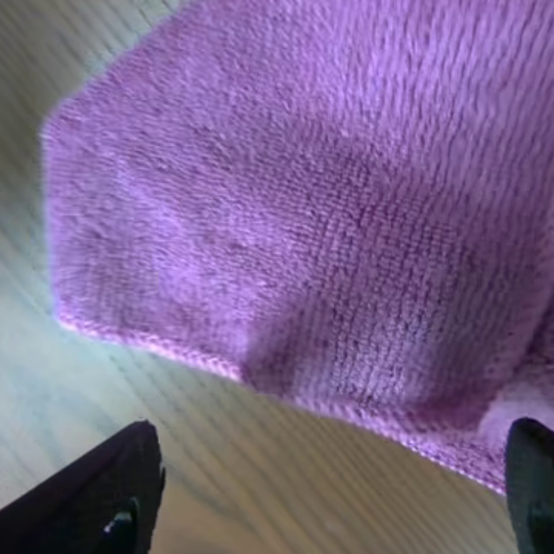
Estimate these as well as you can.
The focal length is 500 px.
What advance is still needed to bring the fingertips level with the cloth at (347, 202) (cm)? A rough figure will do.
3 cm
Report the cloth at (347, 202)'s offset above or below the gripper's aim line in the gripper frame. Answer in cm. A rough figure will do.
up: 4 cm
